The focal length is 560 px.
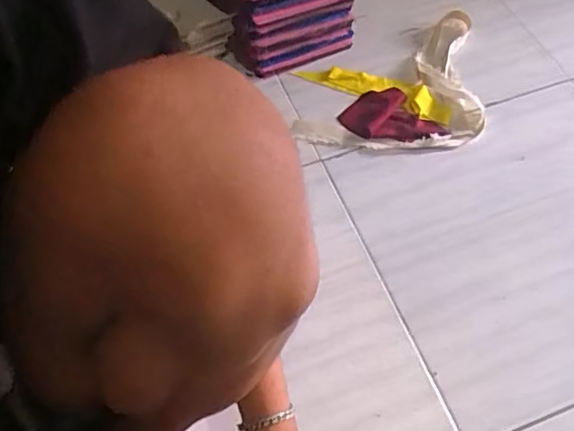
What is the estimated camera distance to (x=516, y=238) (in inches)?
27.98

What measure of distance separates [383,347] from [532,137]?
1.304 feet

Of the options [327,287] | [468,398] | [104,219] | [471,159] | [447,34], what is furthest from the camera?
[447,34]

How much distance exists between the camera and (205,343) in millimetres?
230

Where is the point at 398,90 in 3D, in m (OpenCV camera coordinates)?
(0.168, -0.188, 0.845)

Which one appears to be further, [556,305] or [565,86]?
[565,86]

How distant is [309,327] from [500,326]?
0.22 m

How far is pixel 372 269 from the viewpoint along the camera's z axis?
0.69 metres

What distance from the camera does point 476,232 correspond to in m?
0.72

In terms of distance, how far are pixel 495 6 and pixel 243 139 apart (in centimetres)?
89.4

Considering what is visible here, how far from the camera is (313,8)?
821 millimetres

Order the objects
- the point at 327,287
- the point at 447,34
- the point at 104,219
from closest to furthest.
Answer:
the point at 104,219
the point at 327,287
the point at 447,34

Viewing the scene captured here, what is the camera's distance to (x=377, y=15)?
3.119 ft

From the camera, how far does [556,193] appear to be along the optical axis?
75.0 cm

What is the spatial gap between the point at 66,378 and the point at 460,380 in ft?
1.38

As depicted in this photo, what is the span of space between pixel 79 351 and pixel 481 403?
0.45 metres

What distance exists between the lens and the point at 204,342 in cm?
22.9

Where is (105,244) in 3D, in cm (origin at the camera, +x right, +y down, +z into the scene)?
(-6.5, 1.1, 20.1)

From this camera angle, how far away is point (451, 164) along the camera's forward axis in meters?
0.78

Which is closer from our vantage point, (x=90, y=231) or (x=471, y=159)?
(x=90, y=231)

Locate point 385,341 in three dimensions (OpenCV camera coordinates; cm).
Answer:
(11.1, 14.3, 63.5)

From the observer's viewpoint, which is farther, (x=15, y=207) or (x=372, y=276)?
(x=372, y=276)

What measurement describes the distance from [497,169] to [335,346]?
34.6 centimetres
